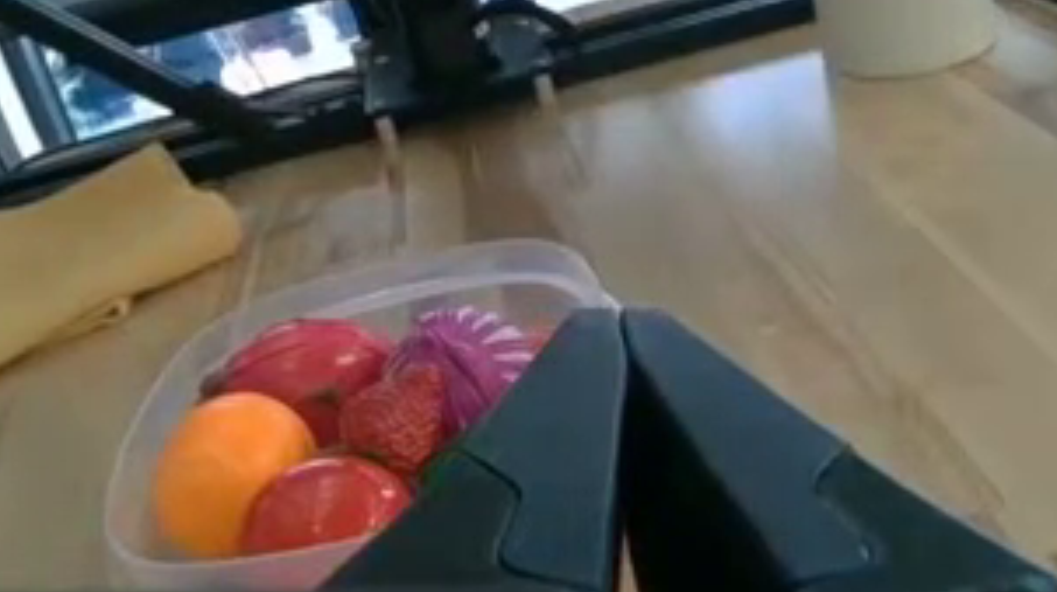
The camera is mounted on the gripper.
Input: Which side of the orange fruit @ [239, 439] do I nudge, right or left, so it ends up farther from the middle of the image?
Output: right
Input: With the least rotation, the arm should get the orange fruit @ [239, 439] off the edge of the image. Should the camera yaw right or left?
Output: right
